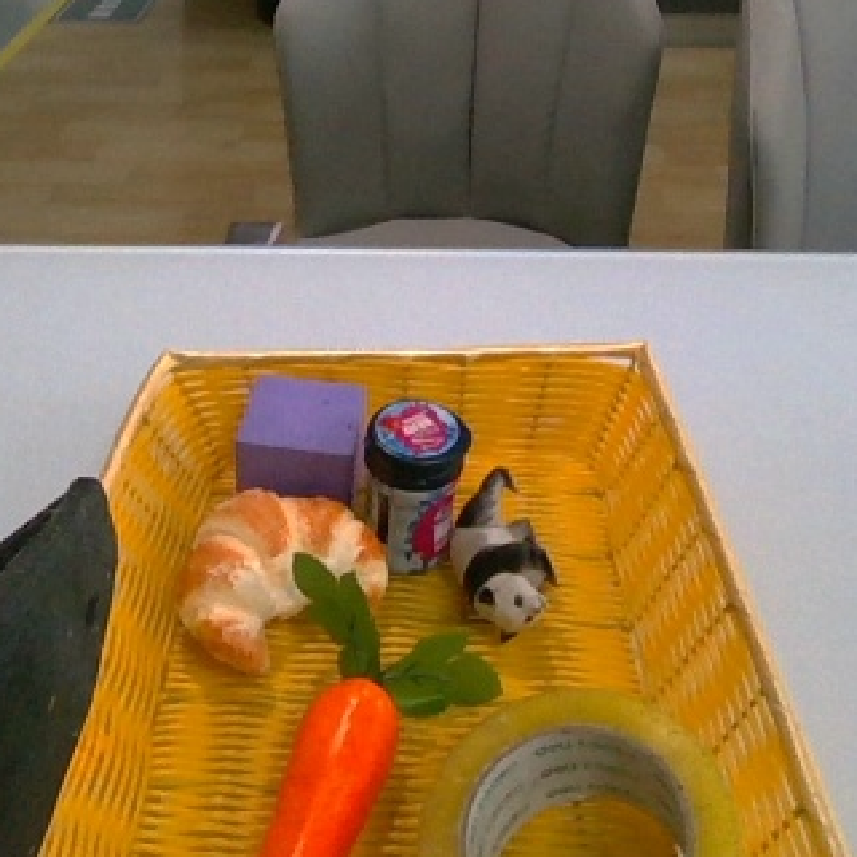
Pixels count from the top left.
What distance separates the tape at pixel (582,818) from the camera, in centimetres? Answer: approximately 42.7 centimetres
Using the camera on the wrist, should the hand be nudged up or down to point right at the tape at pixel (582,818)? Answer: down
do i go right to grab the tape at pixel (582,818)? Return a boolean. Answer: true
